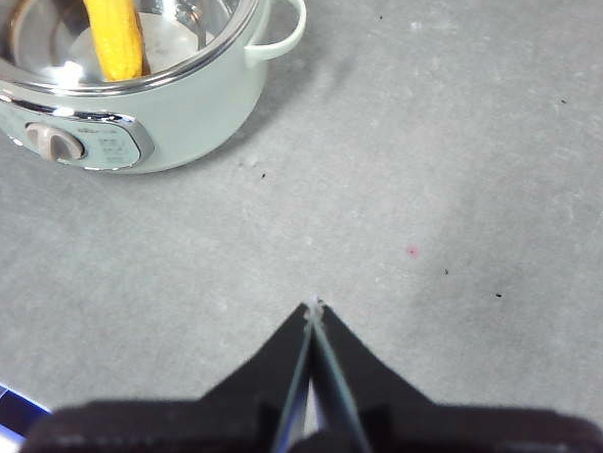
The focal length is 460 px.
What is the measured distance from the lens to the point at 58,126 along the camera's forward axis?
0.33 metres

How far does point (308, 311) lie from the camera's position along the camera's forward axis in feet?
0.40

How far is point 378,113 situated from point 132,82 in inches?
10.13

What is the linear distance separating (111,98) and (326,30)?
281 mm

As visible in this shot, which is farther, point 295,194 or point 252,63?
point 295,194

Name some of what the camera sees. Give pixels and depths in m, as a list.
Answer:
- corn (113,33): 0.360 m
- pot (177,115): 0.350 m

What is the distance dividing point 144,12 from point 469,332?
44.0 centimetres

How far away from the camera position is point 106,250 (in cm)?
40.7

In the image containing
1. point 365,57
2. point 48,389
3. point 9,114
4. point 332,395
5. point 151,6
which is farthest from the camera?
point 365,57

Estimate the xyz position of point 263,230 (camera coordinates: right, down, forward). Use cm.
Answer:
(-3.5, 0.3, 42.7)

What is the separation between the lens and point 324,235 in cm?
43.2

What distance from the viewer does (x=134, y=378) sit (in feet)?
1.23

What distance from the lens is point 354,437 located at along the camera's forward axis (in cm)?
7.5

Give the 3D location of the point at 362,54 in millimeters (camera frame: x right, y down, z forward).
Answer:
(67, -188, 503)

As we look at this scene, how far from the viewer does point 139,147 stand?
1.167 ft

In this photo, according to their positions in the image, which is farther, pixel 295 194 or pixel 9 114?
pixel 295 194

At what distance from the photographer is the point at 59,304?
0.39 m

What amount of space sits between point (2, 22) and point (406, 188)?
0.39 metres
